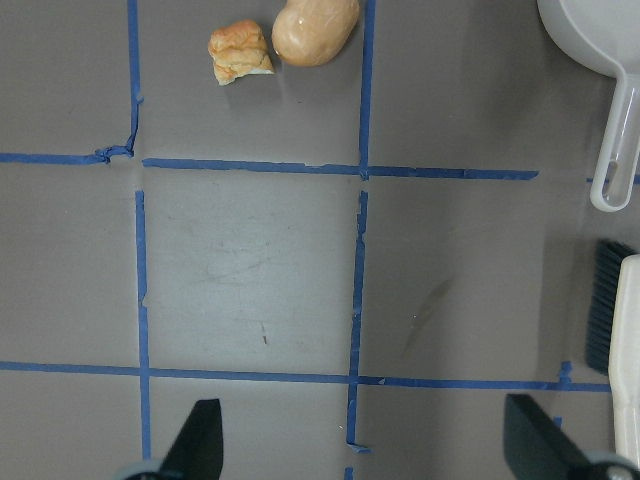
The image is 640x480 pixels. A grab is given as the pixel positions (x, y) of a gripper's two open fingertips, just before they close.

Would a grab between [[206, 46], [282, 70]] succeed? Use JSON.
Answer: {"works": true}

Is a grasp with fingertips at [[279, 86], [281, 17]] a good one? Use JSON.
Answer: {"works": false, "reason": "slips"}

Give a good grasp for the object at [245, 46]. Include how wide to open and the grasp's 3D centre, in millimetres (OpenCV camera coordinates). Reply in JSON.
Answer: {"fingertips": [[205, 65], [278, 45]], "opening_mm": 76, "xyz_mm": [-80, -185, 461]}

